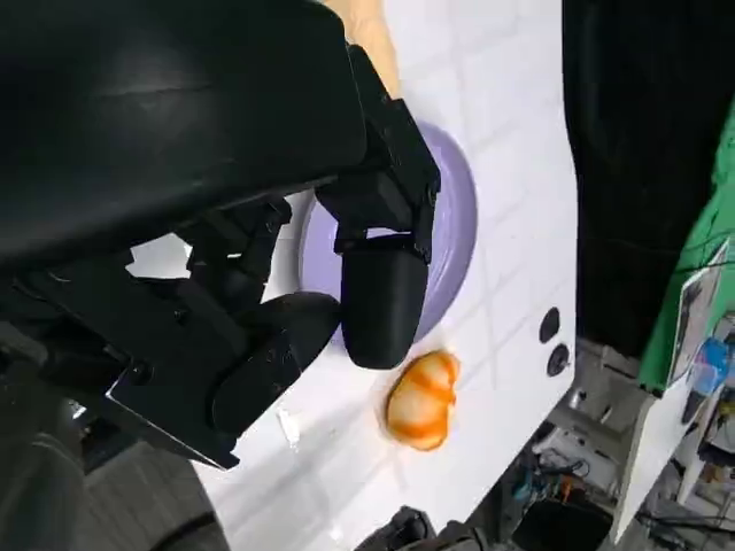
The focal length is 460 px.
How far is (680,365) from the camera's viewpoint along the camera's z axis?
33.61 inches

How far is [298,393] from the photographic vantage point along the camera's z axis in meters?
0.353

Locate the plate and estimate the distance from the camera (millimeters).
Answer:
(447,219), 413 millimeters

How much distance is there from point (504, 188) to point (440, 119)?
0.130 m

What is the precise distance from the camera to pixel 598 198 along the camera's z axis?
32.92 inches

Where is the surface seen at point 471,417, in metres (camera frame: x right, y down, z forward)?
(0.119, 0.172, 0.552)

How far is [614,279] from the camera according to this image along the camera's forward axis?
0.854m

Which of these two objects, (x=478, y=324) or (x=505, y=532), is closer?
(x=478, y=324)

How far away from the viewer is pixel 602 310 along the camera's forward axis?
88.6cm

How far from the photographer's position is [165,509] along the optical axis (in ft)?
3.010

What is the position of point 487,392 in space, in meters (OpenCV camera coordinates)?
(0.142, 0.143, 0.563)

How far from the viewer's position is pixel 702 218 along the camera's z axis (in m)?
0.720

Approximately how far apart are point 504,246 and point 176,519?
0.897 meters

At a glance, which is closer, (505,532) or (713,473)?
(505,532)

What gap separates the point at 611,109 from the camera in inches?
30.67

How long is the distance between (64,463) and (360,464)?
0.866ft

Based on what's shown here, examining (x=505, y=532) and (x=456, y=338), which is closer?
(x=456, y=338)

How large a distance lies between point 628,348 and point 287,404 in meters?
0.764
